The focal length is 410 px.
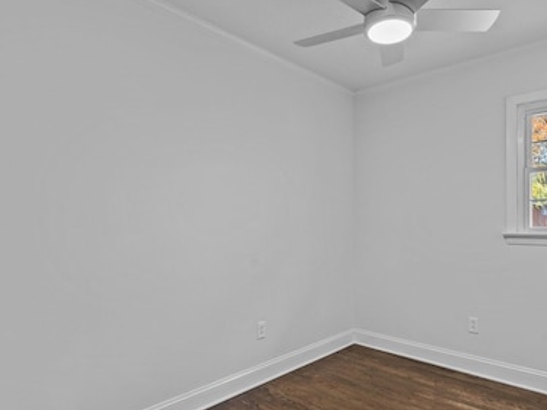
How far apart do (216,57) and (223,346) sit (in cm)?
196

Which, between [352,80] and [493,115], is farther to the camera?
[352,80]

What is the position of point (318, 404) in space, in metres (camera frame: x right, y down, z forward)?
(0.31, 1.33, 2.63)

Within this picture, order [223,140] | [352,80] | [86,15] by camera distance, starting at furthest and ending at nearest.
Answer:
[352,80]
[223,140]
[86,15]

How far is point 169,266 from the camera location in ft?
8.46

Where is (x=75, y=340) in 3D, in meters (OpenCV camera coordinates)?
(-0.99, 0.70, 2.20)

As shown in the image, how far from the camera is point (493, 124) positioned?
295 centimetres

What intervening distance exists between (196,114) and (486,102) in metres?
2.15

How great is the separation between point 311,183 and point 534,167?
5.73ft

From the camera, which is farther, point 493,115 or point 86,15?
point 493,115

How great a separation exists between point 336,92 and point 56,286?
9.02ft

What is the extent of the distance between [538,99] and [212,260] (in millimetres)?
2549

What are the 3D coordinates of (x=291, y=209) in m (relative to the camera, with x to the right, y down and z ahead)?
(0.16, 0.04, 3.35)

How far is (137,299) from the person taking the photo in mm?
2430

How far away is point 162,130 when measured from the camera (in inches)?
101

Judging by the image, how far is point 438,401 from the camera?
256cm

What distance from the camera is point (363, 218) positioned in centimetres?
385

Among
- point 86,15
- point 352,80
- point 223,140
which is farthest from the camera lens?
point 352,80

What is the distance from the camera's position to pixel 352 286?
389cm

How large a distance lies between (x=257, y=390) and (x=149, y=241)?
134 centimetres

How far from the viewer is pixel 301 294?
340cm

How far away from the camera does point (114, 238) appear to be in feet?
7.72

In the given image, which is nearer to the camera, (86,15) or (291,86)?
(86,15)
